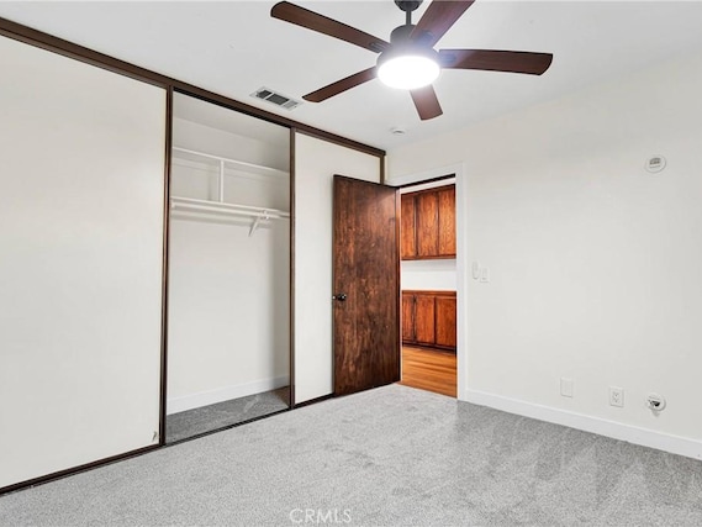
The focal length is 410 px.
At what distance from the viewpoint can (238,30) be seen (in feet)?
7.42

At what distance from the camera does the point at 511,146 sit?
10.8 ft

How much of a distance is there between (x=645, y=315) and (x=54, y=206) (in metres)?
3.57

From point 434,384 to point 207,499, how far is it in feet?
8.53

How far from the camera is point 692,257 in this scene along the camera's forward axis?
240 cm

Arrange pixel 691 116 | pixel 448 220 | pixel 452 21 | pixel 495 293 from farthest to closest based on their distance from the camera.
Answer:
1. pixel 448 220
2. pixel 495 293
3. pixel 691 116
4. pixel 452 21

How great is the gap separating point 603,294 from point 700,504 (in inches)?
50.2

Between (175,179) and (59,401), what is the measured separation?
187 cm

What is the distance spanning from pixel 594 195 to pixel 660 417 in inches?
58.5

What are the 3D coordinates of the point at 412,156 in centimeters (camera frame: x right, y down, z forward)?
(62, -107, 410)

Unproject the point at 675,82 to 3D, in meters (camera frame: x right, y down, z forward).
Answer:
(2.01, -1.12, 2.49)

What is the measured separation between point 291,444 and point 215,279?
5.45 feet

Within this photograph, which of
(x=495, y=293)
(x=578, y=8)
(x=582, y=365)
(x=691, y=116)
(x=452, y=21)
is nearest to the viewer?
(x=452, y=21)

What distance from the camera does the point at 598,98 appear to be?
9.23ft

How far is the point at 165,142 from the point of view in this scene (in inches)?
108

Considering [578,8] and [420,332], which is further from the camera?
[420,332]

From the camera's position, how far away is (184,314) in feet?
11.5

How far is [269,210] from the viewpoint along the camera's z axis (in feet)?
11.9

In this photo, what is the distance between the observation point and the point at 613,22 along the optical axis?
6.93 ft

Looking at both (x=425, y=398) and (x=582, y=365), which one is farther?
(x=425, y=398)

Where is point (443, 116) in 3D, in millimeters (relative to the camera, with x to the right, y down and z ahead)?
(767, -1213, 3393)

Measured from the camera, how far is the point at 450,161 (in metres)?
3.74

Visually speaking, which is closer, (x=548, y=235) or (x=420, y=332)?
(x=548, y=235)
